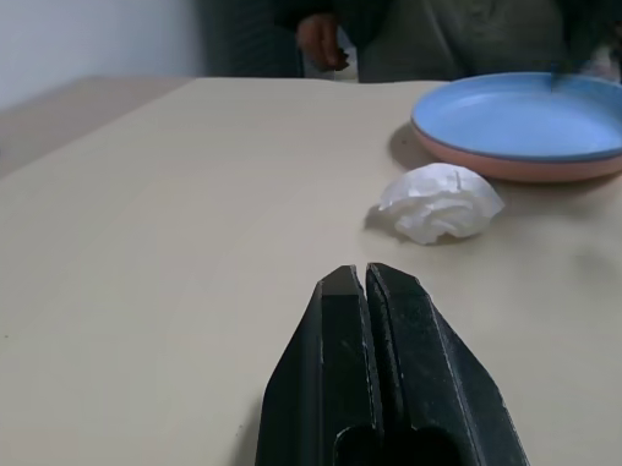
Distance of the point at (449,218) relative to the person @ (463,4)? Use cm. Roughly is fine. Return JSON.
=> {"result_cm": 64}
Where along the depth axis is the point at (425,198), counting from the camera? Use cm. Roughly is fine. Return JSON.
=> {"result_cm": 29}
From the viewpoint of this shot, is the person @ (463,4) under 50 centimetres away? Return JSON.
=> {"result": false}
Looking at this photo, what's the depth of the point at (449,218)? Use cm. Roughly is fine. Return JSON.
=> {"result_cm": 29}
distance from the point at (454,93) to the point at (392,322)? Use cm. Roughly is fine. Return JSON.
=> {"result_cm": 43}
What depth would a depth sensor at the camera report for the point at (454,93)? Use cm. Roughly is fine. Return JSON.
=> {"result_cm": 46}
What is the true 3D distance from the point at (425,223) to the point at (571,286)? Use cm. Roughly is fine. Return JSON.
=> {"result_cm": 8}
